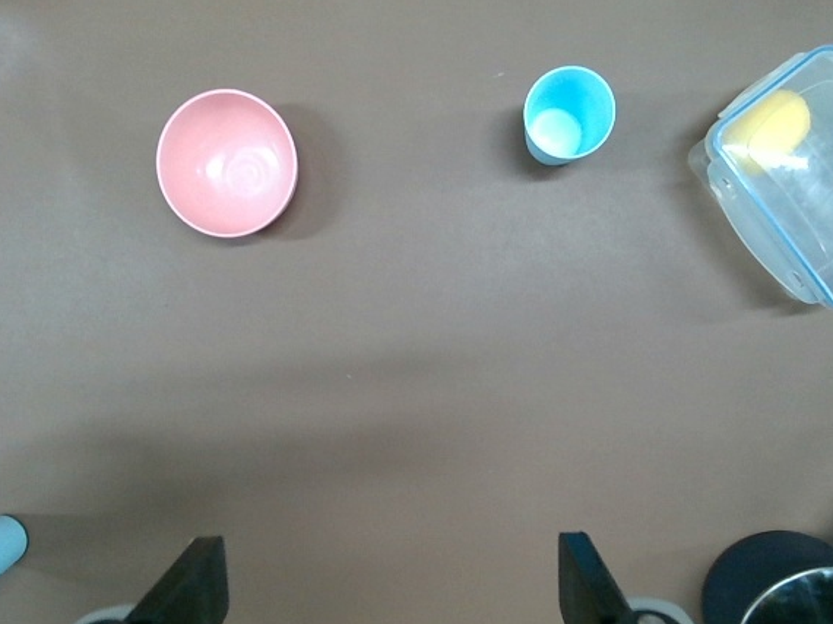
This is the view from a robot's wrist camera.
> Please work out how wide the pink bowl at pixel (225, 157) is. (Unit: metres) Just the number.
0.133
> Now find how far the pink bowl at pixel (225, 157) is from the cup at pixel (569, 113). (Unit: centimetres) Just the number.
34.0
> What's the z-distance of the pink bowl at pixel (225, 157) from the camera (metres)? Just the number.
0.563
